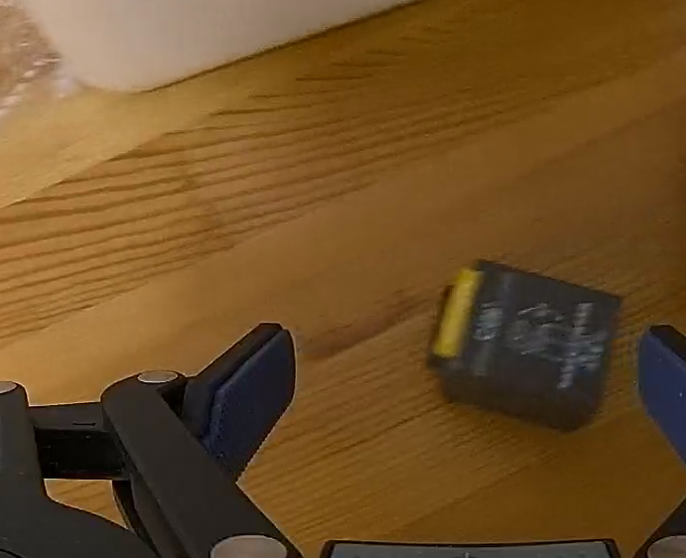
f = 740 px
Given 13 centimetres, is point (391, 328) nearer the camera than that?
No
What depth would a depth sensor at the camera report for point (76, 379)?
22.1 centimetres
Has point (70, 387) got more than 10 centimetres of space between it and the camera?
Yes
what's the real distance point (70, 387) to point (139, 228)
5.7 centimetres
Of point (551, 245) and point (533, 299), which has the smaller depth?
Point (533, 299)
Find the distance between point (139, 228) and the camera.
23.9 centimetres
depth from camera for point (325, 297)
22.8 centimetres
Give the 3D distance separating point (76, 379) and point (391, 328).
10.0 centimetres
